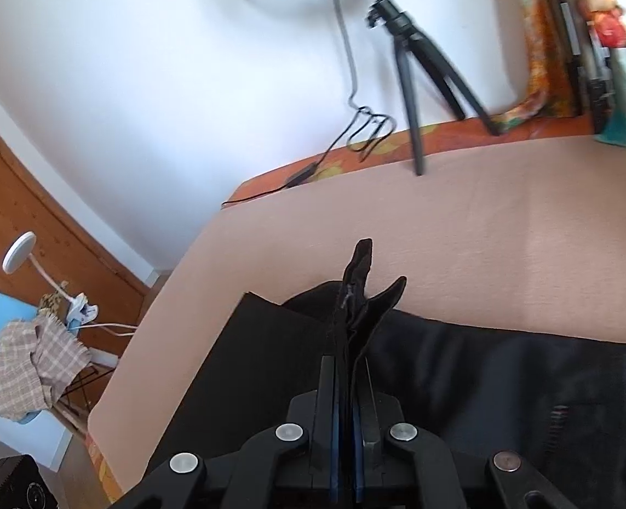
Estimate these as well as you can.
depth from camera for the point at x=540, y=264 I'd say 20.5 cm.
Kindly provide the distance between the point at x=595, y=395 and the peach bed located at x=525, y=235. They're about 14.7 cm apart.
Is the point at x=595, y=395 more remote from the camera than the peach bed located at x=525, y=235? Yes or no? no
